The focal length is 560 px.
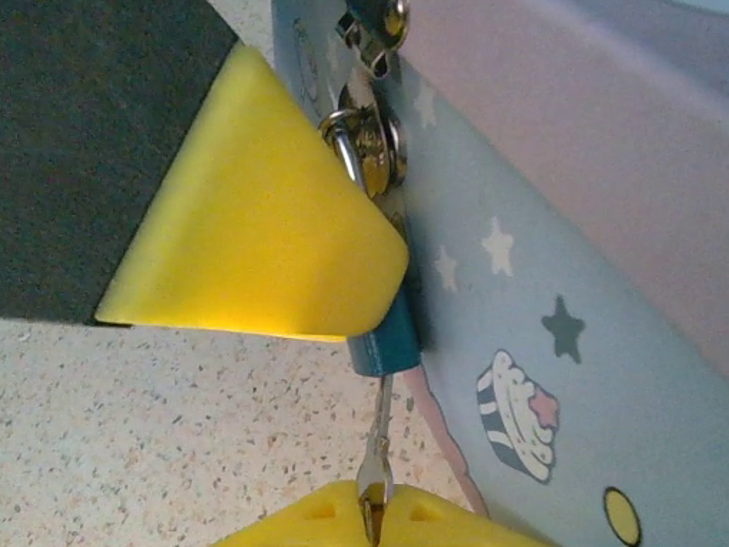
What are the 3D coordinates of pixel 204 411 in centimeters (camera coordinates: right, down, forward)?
(-6.2, 5.3, 21.4)

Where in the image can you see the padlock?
(391, 341)

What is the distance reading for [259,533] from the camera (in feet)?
0.236

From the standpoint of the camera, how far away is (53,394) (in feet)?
0.843

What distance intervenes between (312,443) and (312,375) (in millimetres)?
25

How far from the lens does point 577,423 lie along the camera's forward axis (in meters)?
0.061

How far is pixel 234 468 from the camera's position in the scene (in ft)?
0.636

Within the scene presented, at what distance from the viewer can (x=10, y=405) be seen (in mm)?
266

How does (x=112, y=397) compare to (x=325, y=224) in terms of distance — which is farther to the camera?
(x=112, y=397)

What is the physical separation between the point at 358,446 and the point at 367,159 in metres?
0.116

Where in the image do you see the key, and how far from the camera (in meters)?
[375, 451], 0.087 meters

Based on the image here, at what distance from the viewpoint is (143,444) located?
8.55 inches

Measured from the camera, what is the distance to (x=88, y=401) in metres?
0.244

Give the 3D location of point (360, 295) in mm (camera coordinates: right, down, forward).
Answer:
(-1, 3, 81)

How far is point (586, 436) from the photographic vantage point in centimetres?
6.0

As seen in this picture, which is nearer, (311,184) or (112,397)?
(311,184)

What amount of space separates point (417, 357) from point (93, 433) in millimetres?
198

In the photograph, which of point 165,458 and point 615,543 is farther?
point 165,458

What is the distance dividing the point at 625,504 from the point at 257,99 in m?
0.058
